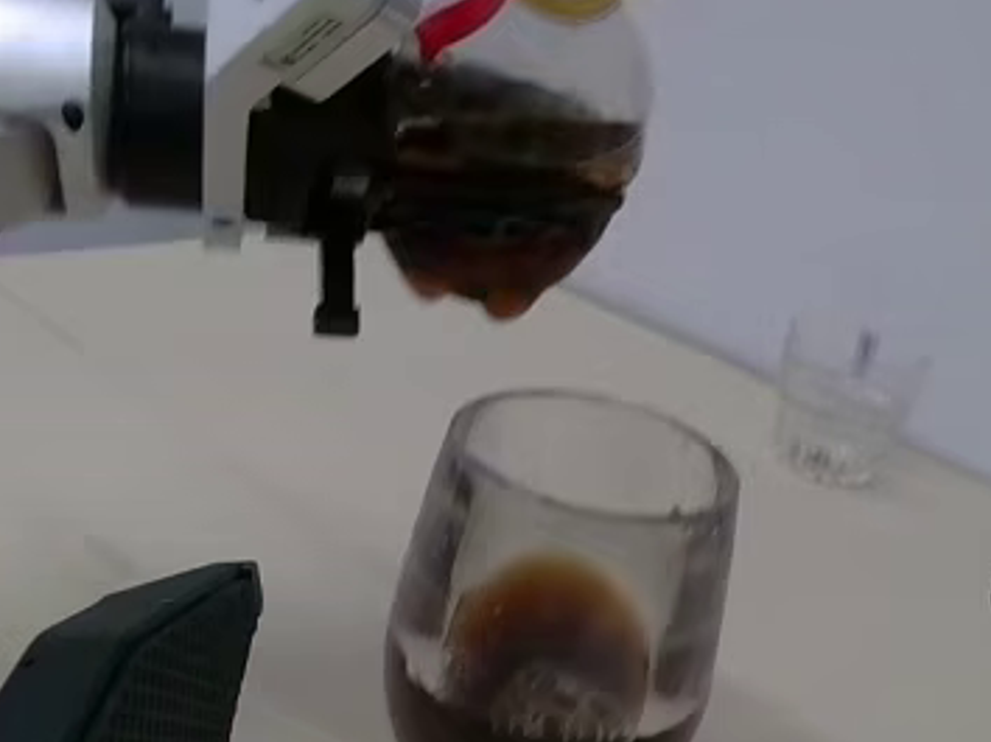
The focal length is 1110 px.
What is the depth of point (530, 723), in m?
0.209
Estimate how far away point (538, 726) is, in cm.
20.9
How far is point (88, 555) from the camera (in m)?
0.453
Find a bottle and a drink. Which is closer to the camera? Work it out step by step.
Bottle: pixel (522, 77), depth ≈ 26.2 cm
Drink: pixel (536, 735), depth ≈ 21.0 cm
Comparison: 21.0 < 26.2
Closer to the camera: drink
